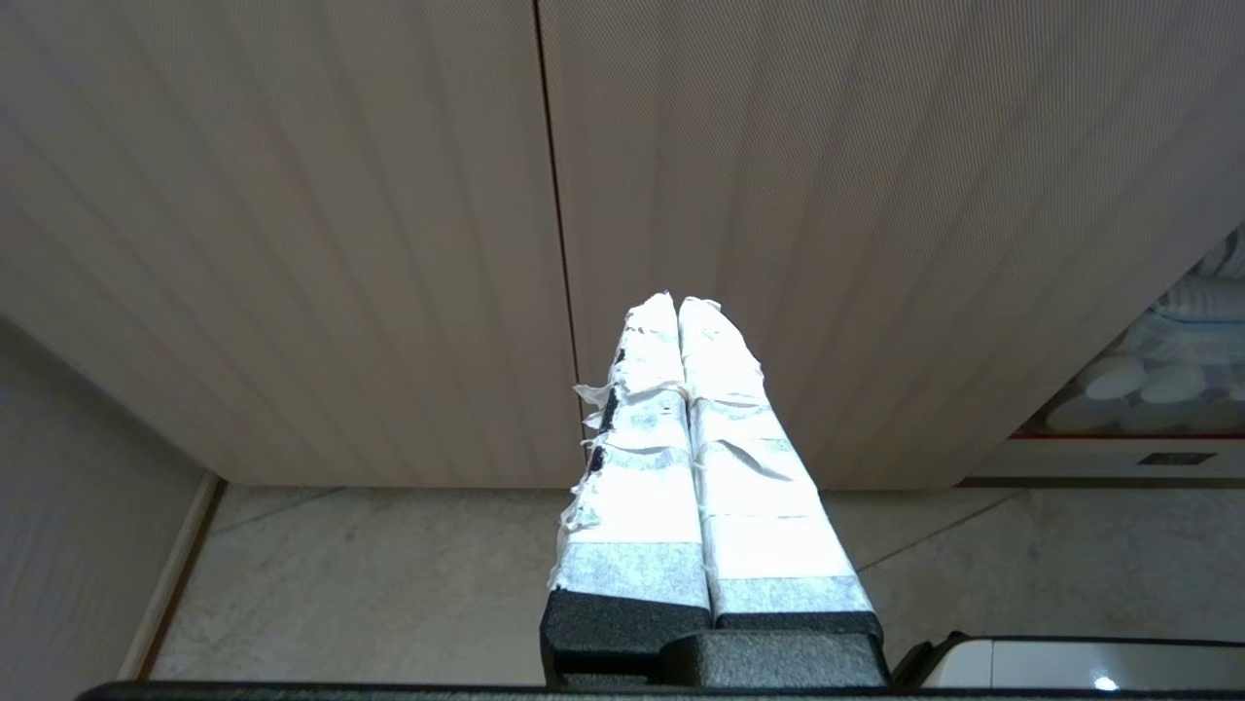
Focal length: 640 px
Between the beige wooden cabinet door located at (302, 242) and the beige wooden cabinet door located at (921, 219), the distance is 37.9 cm.
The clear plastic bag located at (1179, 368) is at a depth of 63.7 cm.
